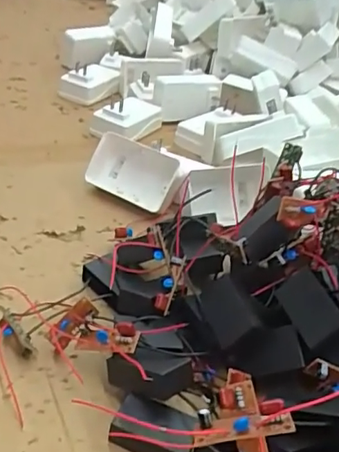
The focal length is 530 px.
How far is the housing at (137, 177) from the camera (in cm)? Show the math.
Opposite edges: (94, 151), (177, 191)
Real size ≈ 9.0 cm
Size in the image = sqrt((177 - 94)^2 + (191 - 151)^2) = 92 px
Depth = focal length * real size / size in the image = 530 * 9.0 / 92 = 51.8 cm
